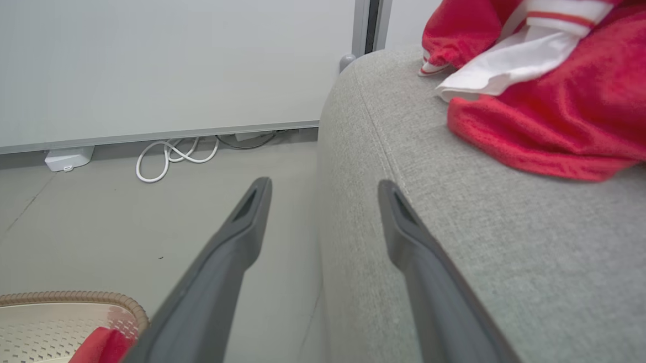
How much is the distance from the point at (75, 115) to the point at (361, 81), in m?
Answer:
0.669 metres
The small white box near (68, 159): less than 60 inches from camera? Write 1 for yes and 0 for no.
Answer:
1
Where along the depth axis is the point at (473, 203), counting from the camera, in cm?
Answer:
13.4 centimetres
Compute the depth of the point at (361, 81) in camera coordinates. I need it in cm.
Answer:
27.1 centimetres
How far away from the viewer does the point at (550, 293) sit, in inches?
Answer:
3.9 inches
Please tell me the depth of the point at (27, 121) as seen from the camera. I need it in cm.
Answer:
57.5 centimetres
